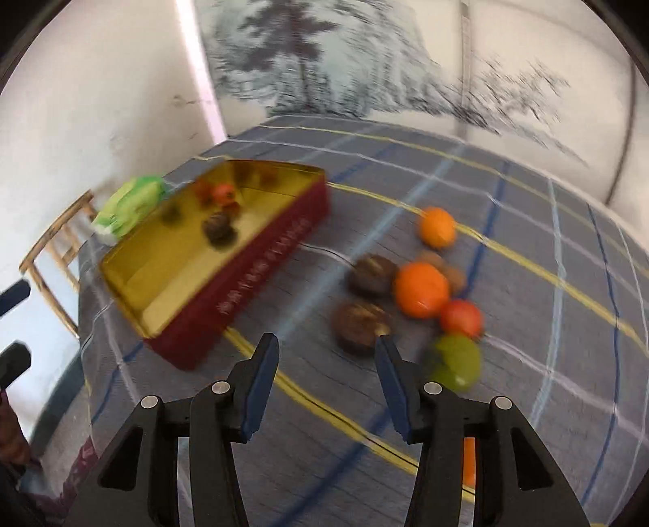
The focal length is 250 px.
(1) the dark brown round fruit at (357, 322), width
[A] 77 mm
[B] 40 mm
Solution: [B] 40 mm
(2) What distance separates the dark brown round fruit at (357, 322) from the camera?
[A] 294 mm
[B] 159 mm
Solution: [B] 159 mm
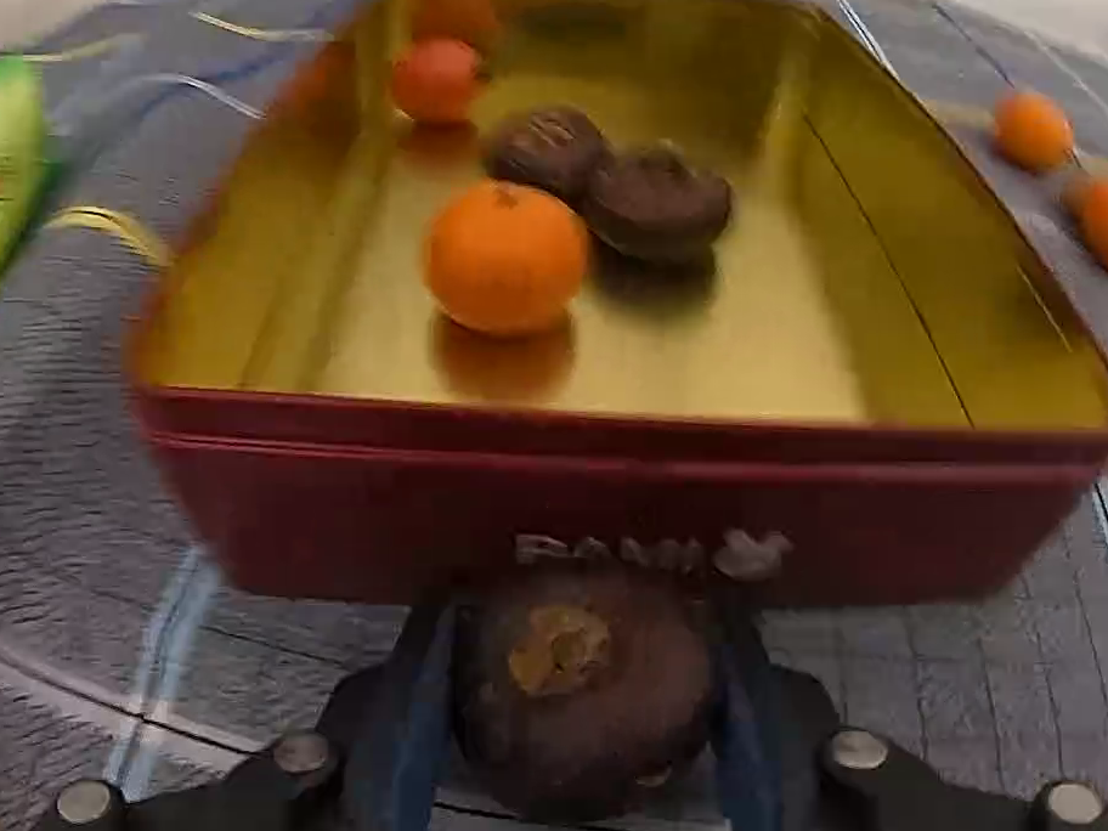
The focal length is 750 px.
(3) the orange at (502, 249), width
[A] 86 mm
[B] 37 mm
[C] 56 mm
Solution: [B] 37 mm
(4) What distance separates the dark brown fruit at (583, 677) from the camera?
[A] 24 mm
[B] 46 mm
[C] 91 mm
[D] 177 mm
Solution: [C] 91 mm
